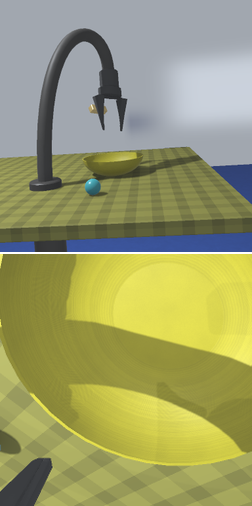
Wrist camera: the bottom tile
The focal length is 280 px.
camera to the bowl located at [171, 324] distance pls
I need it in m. 0.208 m
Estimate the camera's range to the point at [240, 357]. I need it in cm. 20.3 cm
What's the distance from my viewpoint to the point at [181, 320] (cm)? 20.4 cm
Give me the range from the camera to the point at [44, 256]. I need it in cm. 17.7 cm
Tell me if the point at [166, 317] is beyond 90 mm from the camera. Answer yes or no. yes
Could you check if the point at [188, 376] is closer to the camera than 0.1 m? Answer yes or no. no
